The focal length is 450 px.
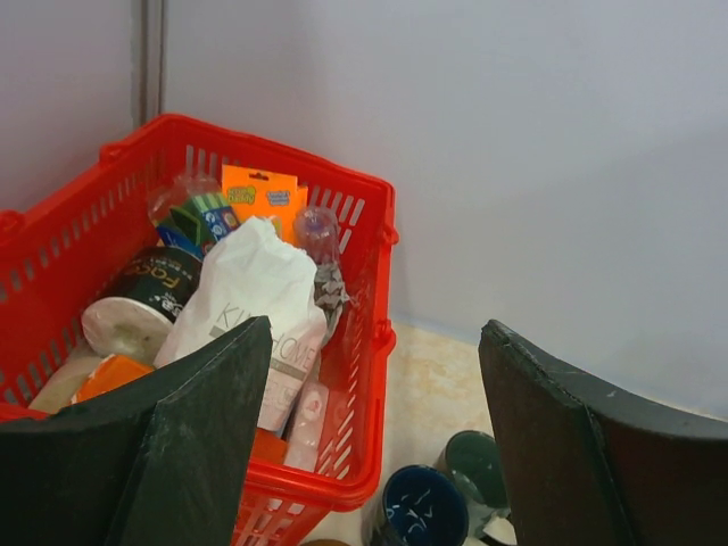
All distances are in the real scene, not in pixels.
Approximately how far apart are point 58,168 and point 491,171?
0.520 m

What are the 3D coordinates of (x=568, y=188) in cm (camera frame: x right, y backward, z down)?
(27.5, -61.4, -11.9)

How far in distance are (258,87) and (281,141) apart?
75mm

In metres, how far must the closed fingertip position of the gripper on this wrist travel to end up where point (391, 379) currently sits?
0.530

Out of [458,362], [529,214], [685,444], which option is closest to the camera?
[685,444]

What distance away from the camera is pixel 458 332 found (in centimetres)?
78.4

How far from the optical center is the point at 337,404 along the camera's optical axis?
0.408m

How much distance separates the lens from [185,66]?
56.4cm

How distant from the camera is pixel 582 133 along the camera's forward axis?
0.569 m

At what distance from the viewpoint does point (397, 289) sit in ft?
2.451

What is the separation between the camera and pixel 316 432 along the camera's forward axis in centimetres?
41.2

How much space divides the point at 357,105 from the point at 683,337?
66.5 centimetres

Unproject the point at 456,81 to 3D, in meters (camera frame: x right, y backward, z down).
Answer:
(0.107, -0.546, -0.238)

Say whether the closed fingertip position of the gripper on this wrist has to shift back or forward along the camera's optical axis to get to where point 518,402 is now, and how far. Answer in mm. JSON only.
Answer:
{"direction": "back", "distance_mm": 42}

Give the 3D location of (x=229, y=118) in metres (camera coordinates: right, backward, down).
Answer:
(-0.191, -0.600, -0.210)

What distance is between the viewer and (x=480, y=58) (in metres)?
0.528

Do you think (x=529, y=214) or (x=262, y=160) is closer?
(x=262, y=160)

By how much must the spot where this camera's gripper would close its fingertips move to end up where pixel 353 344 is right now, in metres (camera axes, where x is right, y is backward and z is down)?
(-0.018, -0.294, 0.051)

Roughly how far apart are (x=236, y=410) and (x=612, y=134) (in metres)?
0.607

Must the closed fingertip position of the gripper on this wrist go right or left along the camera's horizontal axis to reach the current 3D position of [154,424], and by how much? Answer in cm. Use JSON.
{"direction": "left", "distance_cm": 3.7}

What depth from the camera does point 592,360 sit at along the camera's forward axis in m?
0.800

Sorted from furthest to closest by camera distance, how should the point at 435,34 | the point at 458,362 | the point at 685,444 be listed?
the point at 458,362
the point at 435,34
the point at 685,444

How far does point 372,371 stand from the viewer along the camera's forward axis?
0.335 metres

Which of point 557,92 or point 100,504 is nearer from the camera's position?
point 100,504

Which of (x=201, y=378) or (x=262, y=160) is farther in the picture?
(x=262, y=160)

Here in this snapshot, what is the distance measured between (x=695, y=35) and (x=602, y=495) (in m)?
0.615

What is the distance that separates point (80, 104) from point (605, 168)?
25.21 inches
